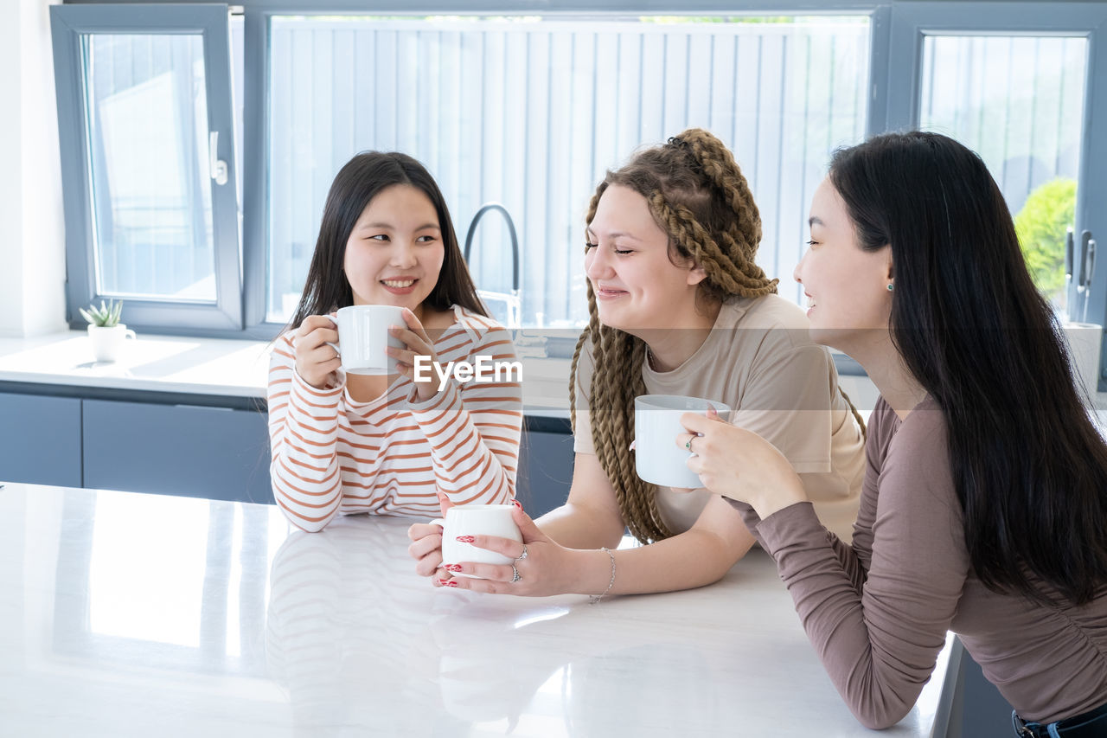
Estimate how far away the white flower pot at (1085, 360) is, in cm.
279.1
